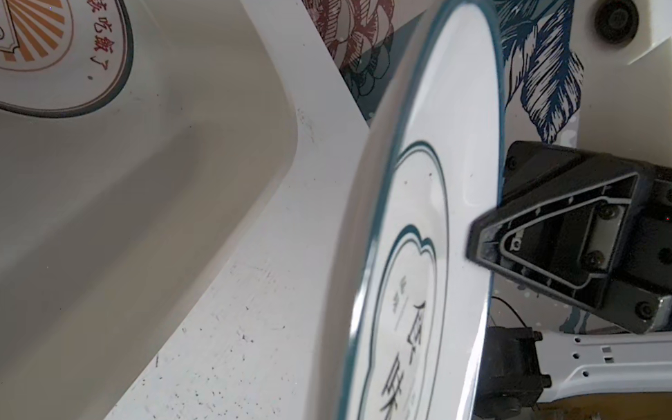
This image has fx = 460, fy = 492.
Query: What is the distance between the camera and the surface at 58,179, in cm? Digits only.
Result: 29.8
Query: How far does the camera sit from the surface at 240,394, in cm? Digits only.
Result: 36.1
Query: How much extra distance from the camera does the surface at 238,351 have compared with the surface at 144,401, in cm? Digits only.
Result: 8.0
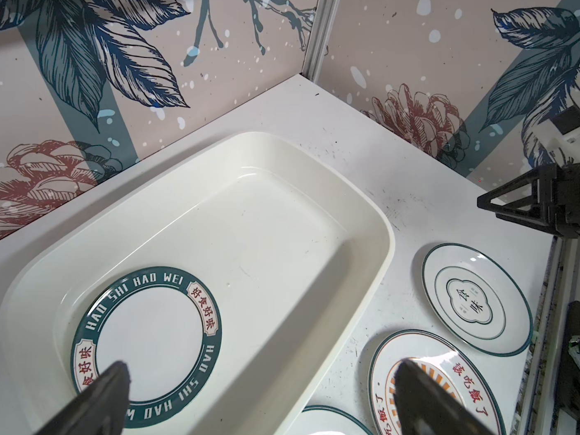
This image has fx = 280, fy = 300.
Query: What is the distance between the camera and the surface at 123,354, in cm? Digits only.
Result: 34.1
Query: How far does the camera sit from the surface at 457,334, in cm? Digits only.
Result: 46.2
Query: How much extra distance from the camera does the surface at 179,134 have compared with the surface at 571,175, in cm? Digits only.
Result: 23.0
